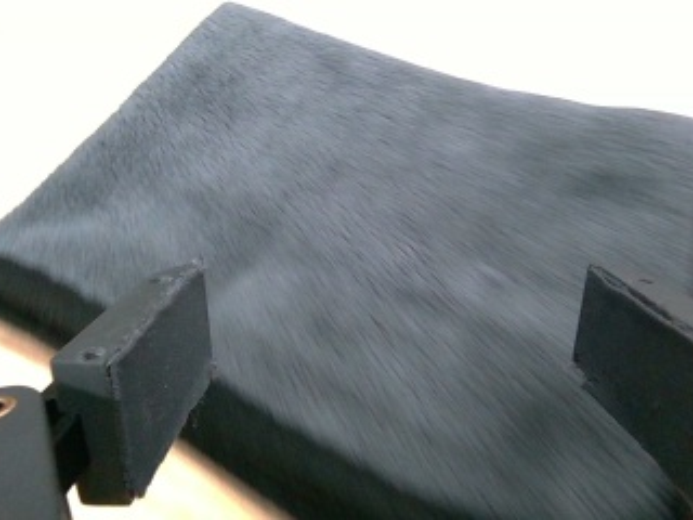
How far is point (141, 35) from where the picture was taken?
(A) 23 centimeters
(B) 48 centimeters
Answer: (A)
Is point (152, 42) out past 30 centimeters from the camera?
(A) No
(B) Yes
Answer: (A)
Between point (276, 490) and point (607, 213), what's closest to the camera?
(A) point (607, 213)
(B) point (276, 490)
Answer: (B)
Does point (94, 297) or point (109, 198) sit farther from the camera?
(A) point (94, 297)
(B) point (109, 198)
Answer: (B)
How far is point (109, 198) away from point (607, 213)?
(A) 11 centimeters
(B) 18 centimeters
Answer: (B)
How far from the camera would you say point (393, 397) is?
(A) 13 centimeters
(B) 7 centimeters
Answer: (A)
